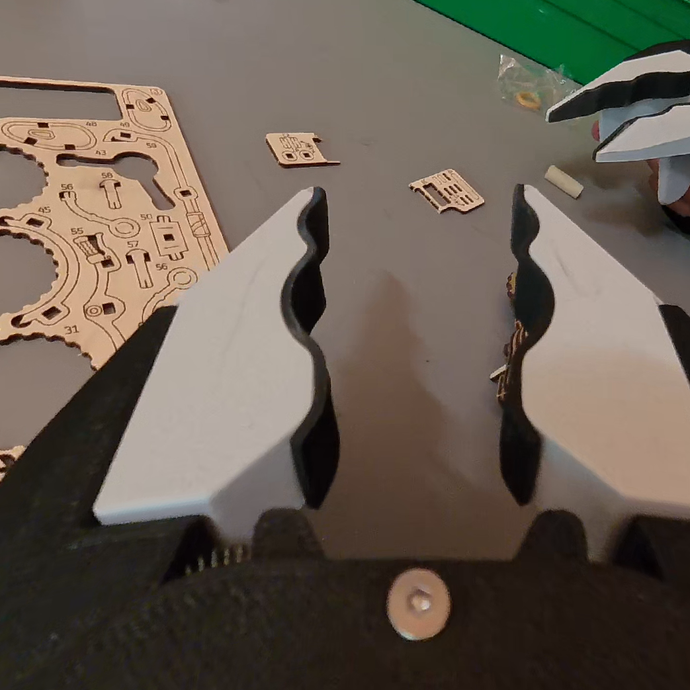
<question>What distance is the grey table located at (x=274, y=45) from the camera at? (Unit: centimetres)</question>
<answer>about 29.7 cm</answer>
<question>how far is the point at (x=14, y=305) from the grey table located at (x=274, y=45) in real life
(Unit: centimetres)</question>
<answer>about 21.1 cm</answer>
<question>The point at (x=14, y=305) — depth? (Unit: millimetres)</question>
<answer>about 178 mm</answer>
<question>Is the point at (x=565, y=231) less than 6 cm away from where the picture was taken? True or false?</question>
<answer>false</answer>
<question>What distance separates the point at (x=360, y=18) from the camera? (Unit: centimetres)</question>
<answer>about 35.5 cm</answer>
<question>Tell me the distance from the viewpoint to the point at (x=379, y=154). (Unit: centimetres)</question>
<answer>about 27.5 cm</answer>
